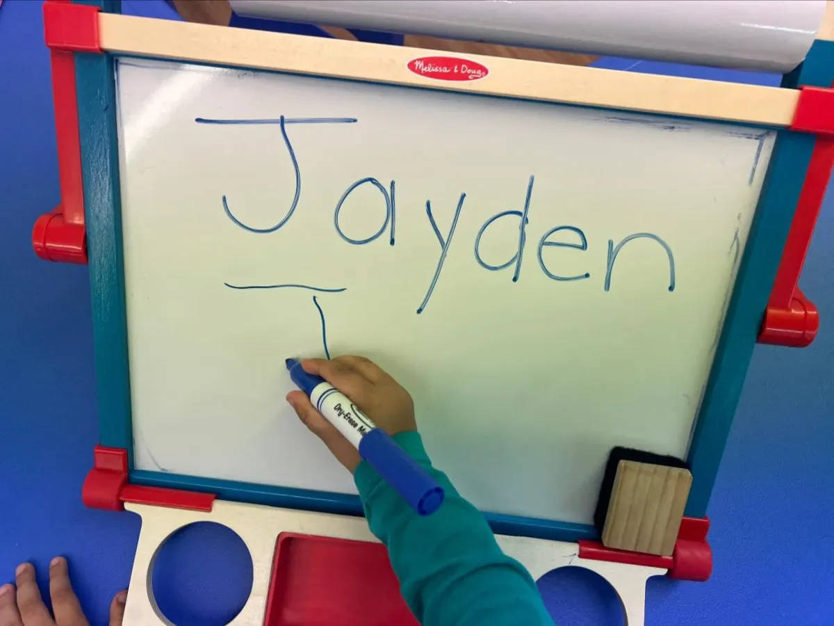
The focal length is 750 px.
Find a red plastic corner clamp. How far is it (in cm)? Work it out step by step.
Position in the image: (677, 564)
Edge pixels: (579, 554), (710, 551)
Size in the image = sqrt((710 - 579)**2 + (554 - 551)**2) = 131 px
Real size ~ 8.8 cm
Distance = focal length * real size / size in the image = 750 * 8.8 / 131 = 50.4 cm
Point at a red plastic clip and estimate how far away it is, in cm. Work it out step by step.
Position in the image: (121, 492)
Edge pixels: (87, 476), (211, 508)
Size in the image = sqrt((211 - 87)**2 + (508 - 476)**2) = 128 px
Real size ~ 8.6 cm
Distance = focal length * real size / size in the image = 750 * 8.6 / 128 = 50.4 cm
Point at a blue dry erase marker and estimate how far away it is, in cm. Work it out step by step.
Position in the image: (371, 442)
Edge pixels: (286, 360), (436, 508)
Size in the image = sqrt((436 - 286)**2 + (508 - 360)**2) = 211 px
Real size ~ 11.4 cm
Distance = focal length * real size / size in the image = 750 * 11.4 / 211 = 40.5 cm
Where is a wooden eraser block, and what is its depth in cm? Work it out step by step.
Position in the image: (646, 508)
Edge pixels: (626, 549), (666, 466)
Size in the image = sqrt((666 - 626)**2 + (549 - 466)**2) = 92 px
Real size ~ 6.0 cm
Distance = focal length * real size / size in the image = 750 * 6.0 / 92 = 48.9 cm
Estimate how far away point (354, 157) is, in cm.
44.6
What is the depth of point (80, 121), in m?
0.441
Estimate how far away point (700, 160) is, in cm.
44.0
